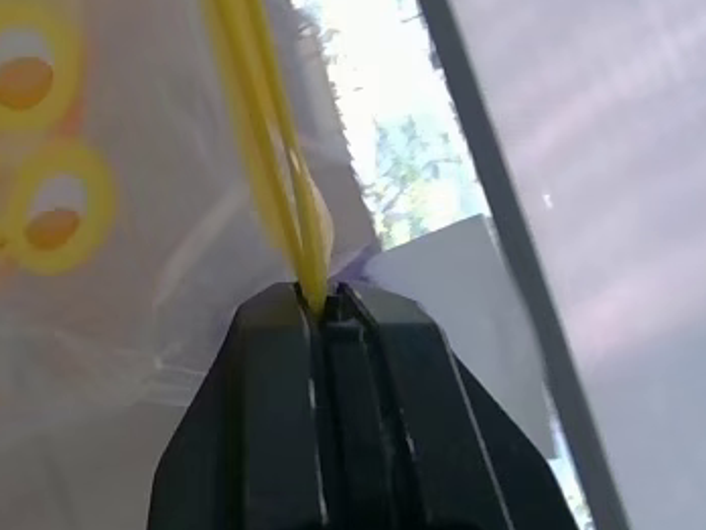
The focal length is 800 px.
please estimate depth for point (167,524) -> approx. 0.061 meters
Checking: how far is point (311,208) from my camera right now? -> approx. 0.094 meters
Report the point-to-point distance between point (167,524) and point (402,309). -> approx. 0.033 meters
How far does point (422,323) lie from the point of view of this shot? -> approx. 0.080 meters
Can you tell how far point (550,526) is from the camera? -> approx. 0.064 meters
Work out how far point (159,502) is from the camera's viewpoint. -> approx. 0.063 meters
